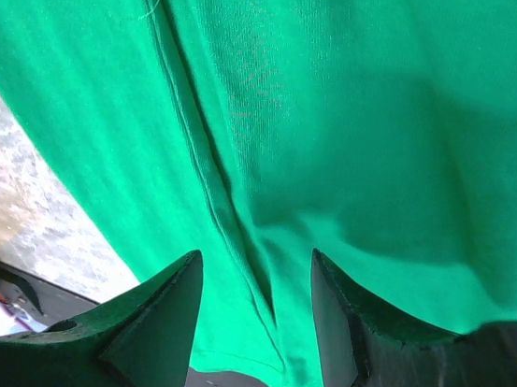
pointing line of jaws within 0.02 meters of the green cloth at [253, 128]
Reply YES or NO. NO
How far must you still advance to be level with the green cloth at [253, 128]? 0.029 meters
